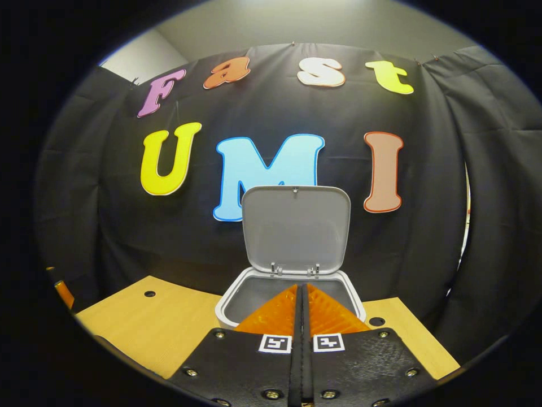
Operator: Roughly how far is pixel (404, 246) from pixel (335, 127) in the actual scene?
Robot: Straight line: 20.5 in.
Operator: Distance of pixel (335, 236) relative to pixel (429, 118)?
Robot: Roughly 25.9 in in a straight line.
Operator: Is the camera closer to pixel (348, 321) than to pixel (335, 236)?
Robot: yep
